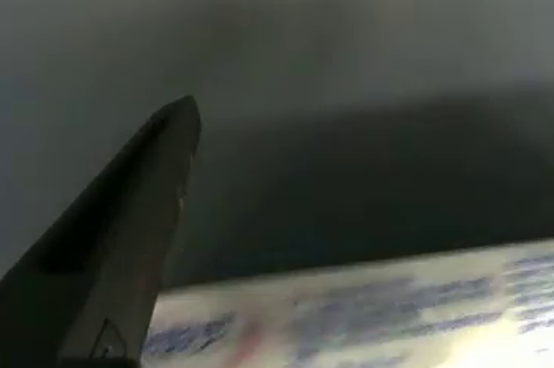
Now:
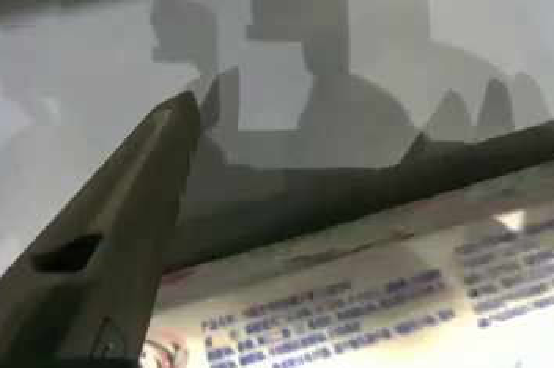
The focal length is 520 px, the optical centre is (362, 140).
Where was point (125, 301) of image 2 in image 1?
on the gripper
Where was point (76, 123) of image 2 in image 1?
out of view
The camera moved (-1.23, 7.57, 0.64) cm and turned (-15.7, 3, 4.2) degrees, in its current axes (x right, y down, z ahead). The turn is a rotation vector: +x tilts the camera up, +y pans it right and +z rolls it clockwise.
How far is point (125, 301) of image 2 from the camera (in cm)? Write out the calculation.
Match in image 1: it moves with the camera, so can't triangulate
Estimated depth: about 8.7 cm
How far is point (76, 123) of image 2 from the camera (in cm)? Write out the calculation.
Match in image 1: out of view, so can't triangulate
Estimated depth: about 17.3 cm
